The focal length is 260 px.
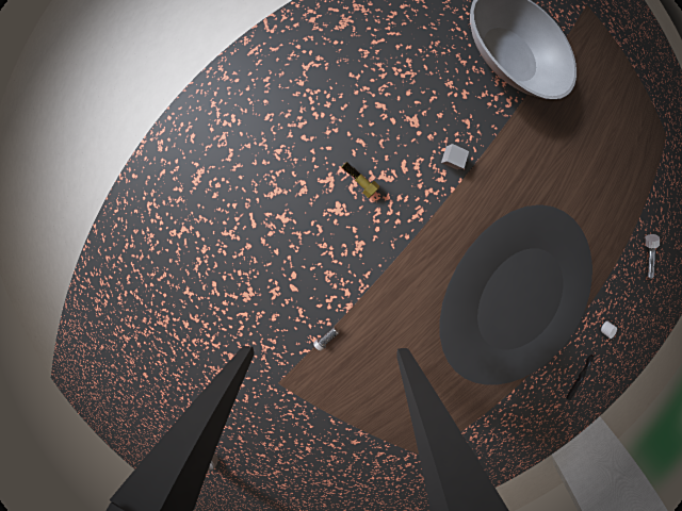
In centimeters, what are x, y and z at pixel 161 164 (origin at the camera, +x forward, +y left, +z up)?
(22.2, 19.2, 9.7)

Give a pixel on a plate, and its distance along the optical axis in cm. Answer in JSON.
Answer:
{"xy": [516, 296], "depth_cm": 23.2}

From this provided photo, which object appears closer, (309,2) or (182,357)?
(309,2)

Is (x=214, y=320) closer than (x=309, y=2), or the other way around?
(x=309, y=2)

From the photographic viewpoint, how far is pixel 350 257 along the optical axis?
0.236 meters

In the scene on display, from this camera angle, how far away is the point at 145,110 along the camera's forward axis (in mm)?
883

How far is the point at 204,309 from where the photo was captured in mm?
260

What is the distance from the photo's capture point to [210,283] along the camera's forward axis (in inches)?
9.91

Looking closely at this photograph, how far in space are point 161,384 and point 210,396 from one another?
1.181 ft

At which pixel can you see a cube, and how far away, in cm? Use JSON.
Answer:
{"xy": [455, 157], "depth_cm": 19.2}

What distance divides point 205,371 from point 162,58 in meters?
1.428

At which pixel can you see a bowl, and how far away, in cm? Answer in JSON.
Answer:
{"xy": [523, 47], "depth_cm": 16.3}

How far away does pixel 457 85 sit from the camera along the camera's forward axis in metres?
0.189

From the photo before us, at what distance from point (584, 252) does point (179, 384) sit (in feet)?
1.819

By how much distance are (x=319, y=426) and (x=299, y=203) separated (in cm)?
28.3

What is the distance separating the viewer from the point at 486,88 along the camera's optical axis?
187mm

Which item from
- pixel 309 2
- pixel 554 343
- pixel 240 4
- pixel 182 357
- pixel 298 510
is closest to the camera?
pixel 309 2

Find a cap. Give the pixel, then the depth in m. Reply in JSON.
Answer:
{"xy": [609, 329], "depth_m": 0.226}

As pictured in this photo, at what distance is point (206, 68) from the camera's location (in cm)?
19.4

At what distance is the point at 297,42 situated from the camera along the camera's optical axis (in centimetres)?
18.6

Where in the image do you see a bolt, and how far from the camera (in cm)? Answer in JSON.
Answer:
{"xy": [325, 339], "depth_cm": 24.8}

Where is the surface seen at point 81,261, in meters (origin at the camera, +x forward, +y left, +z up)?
(0.261, 0.401, -0.009)
